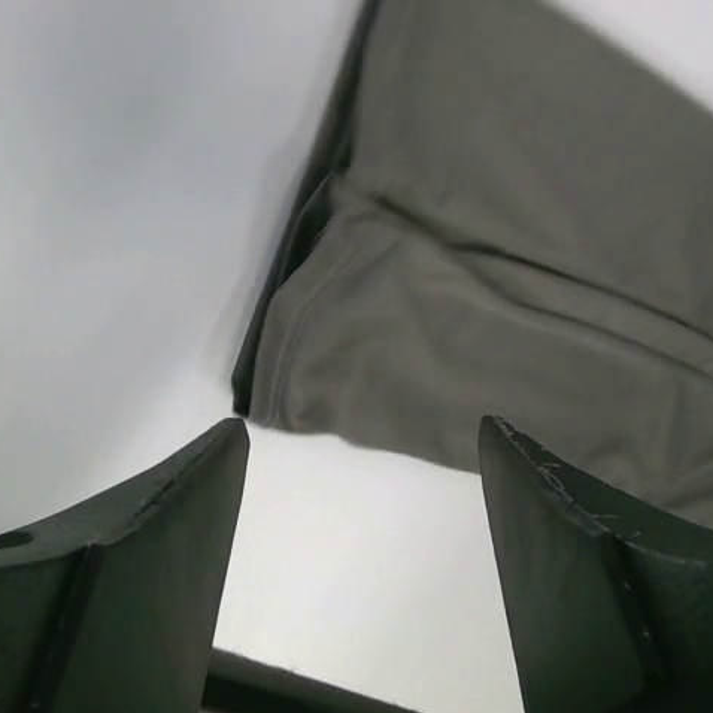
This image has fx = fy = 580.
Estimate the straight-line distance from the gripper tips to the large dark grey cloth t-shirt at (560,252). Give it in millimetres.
171 mm.
